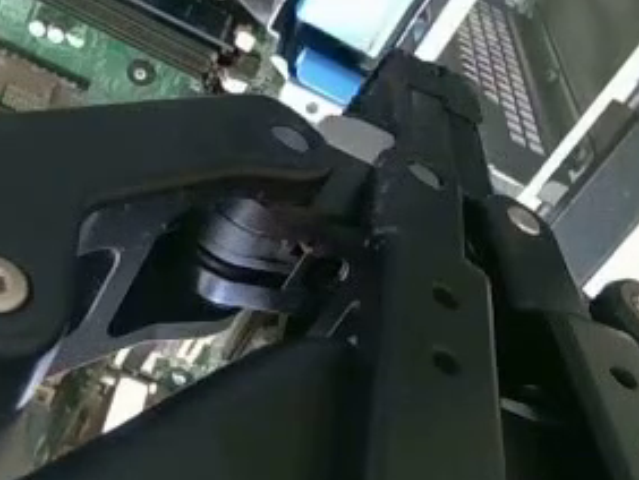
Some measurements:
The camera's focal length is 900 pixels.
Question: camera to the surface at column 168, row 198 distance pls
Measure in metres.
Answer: Approx. 0.097m

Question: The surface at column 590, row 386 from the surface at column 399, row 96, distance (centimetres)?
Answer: Approx. 6.7cm

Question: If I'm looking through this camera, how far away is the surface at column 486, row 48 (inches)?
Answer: Approx. 11.8in

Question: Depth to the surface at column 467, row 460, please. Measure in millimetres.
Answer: Approx. 73mm

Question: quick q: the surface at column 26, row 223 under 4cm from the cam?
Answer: No

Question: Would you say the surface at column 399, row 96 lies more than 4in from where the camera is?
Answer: Yes

